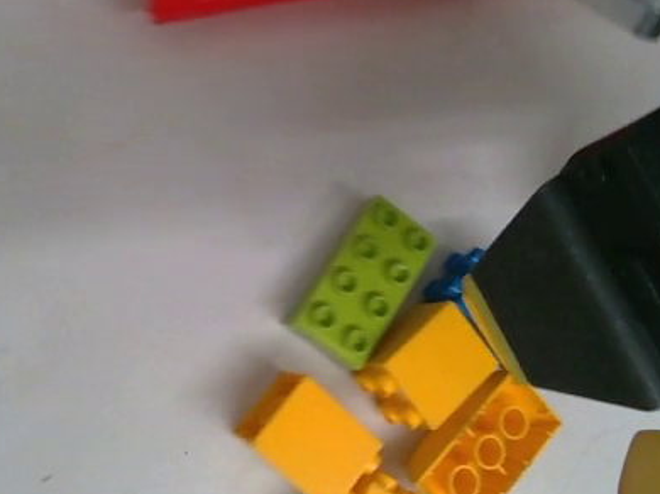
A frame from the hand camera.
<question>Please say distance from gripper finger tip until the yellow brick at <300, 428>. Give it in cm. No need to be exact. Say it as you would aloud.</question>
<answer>fourteen centimetres</answer>
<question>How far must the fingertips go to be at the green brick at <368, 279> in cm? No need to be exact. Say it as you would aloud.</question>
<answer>seventeen centimetres</answer>
